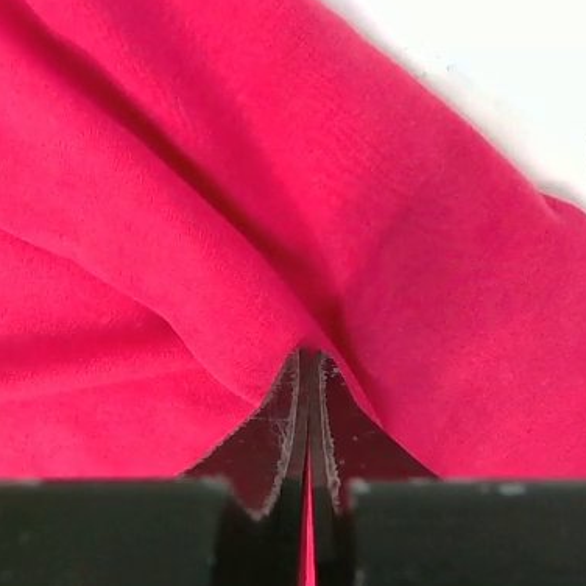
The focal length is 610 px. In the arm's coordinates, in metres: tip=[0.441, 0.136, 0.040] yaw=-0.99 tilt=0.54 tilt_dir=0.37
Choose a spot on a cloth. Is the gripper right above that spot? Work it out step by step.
Cloth: at (125, 173)
Going straight down, the gripper lands at: (306, 353)
Error right in the image ≈ -0.041 m
Error up in the image ≈ 0.047 m
Image right, in the arm's axes = (cos(yaw), sin(yaw)) = (cos(-0.99), sin(-0.99)) = (0.549, -0.836)
Image up, in the arm's axes = (-sin(yaw), cos(yaw)) = (0.836, 0.549)
Move = error right * image right + error up * image up = -0.041 * (0.549, -0.836) + 0.047 * (0.836, 0.549) = (0.017, 0.060) m
Goal = tip + move = (0.441, 0.136) + (0.017, 0.060) = (0.458, 0.196) m
Length of the move = sqrt(0.017^2 + 0.060^2) = 0.062 m
Lined up (within 0.02 m)? 0.062 >= 0.02, so no
